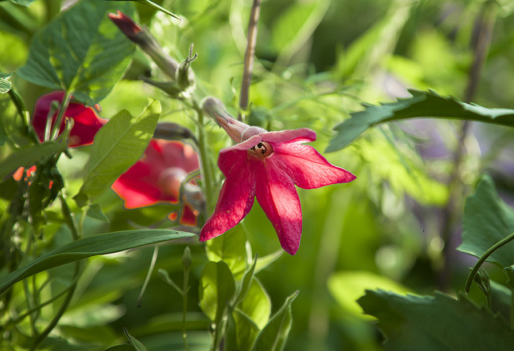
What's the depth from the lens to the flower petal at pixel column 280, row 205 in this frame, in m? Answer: 0.18 m
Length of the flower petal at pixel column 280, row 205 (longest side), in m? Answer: 0.03 m
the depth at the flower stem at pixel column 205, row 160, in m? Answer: 0.20 m
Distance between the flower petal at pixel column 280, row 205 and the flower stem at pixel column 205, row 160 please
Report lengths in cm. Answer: 3 cm
